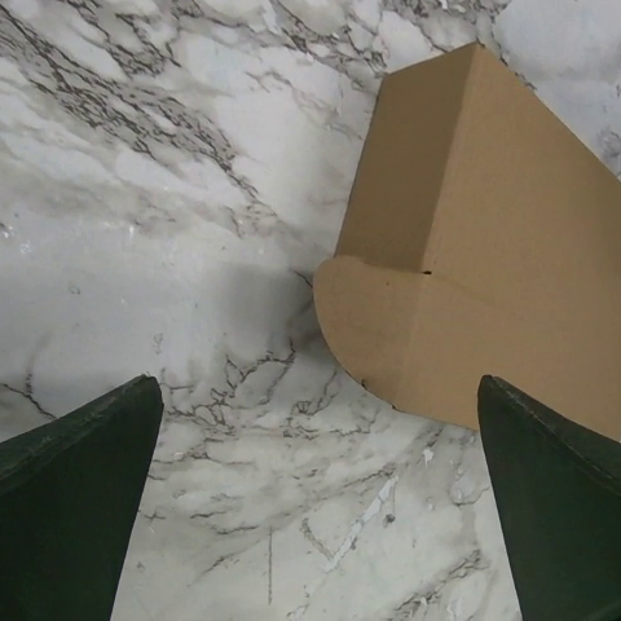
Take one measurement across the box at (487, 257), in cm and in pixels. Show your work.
True span: about 13.8 cm
Edge pixels: (454, 423), (522, 83)
Span in the image = sqrt((522 - 454)^2 + (423 - 83)^2) = 347 px
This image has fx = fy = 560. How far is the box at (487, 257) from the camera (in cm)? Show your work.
Distance = focal length * true span / span in the image = 560 * 13.8 / 347 = 22.3 cm
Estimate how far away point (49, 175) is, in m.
0.165
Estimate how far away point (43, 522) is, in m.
0.091
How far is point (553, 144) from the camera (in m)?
0.241
